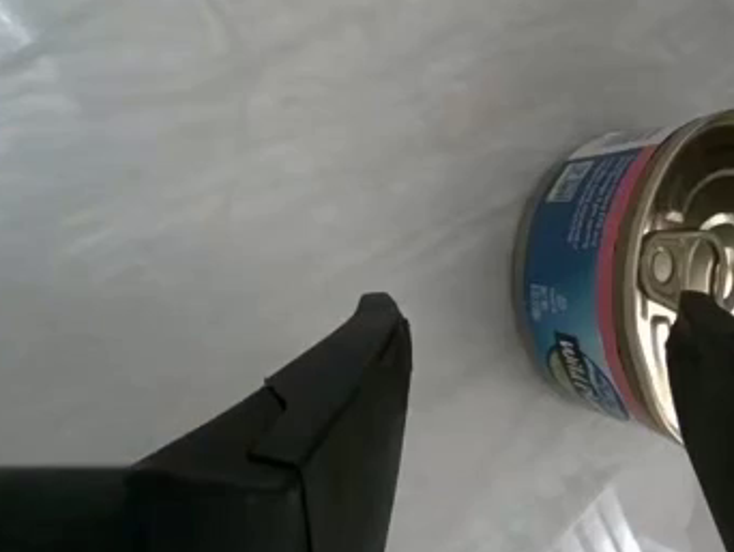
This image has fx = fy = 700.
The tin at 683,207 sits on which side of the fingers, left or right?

Right.

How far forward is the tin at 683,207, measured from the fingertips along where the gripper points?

Approx. 0.057 meters.

